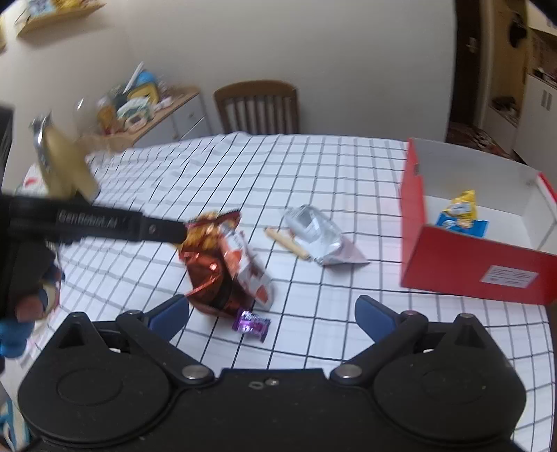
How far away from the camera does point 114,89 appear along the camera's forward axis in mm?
935

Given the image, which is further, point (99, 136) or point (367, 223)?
point (99, 136)

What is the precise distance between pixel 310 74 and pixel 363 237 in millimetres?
1019

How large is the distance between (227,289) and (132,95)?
110.9 centimetres

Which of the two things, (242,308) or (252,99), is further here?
(252,99)

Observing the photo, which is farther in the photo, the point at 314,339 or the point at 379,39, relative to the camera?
the point at 379,39

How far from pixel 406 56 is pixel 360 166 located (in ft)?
2.91

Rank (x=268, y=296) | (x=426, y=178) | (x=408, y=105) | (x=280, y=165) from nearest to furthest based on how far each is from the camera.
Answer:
(x=268, y=296)
(x=426, y=178)
(x=280, y=165)
(x=408, y=105)

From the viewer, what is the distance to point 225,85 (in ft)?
3.74

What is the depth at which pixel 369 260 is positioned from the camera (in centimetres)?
33.2

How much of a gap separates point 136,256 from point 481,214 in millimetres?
614

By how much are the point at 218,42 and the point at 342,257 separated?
1.22 metres

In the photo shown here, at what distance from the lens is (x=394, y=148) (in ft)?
1.74

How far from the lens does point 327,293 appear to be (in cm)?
31.0

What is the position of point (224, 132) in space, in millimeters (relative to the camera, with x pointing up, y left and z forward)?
(564, 263, 1303)

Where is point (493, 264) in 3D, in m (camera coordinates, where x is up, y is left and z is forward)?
(-0.029, -0.240, 0.207)

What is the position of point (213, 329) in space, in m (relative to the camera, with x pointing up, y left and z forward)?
(-0.111, 0.073, 0.295)

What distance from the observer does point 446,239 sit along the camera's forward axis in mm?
215

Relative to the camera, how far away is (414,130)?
1111 millimetres

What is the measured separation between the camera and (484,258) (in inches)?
8.16

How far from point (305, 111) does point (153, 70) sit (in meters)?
0.87

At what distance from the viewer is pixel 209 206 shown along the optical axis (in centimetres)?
46.6

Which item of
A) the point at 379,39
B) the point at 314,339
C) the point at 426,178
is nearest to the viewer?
the point at 314,339
